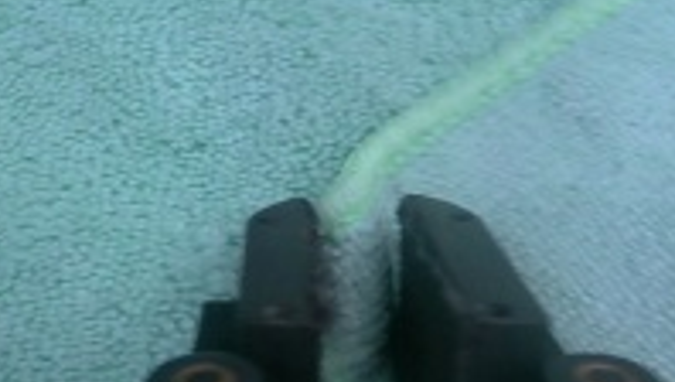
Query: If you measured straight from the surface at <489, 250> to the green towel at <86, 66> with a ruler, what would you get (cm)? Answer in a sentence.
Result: The straight-line distance between the surface at <489, 250> and the green towel at <86, 66> is 7.0 centimetres.
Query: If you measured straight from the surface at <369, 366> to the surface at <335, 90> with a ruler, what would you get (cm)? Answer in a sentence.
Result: The straight-line distance between the surface at <369, 366> and the surface at <335, 90> is 4.3 centimetres.
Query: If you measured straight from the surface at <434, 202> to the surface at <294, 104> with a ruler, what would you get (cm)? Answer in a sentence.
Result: The straight-line distance between the surface at <434, 202> and the surface at <294, 104> is 2.8 centimetres.
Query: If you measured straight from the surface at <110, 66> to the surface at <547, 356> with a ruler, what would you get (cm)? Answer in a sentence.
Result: The straight-line distance between the surface at <110, 66> and the surface at <547, 356> is 8.0 centimetres.
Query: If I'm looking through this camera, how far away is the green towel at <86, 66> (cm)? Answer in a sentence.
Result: The depth of the green towel at <86, 66> is 11.6 centimetres.
